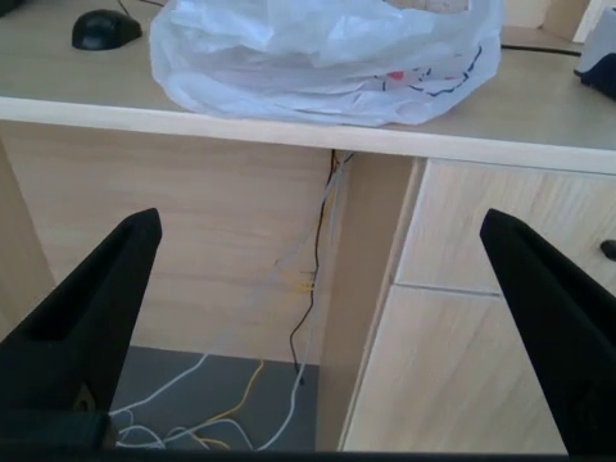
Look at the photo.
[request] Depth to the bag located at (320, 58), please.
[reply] approximately 254 millimetres
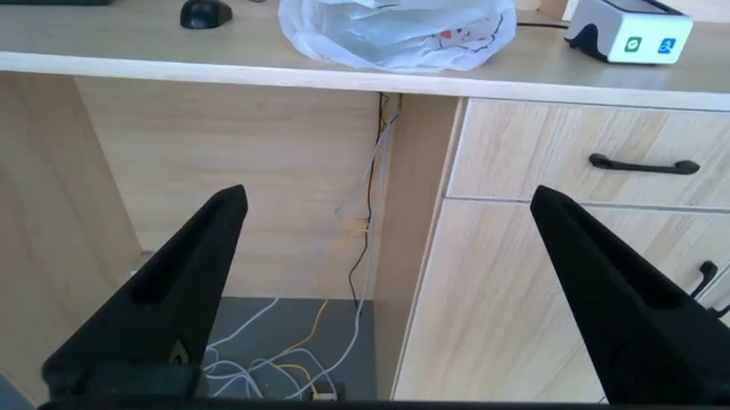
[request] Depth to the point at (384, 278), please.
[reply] approximately 891 millimetres
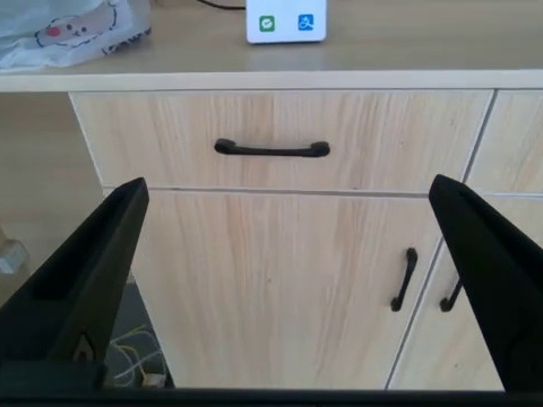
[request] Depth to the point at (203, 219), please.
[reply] approximately 470 millimetres
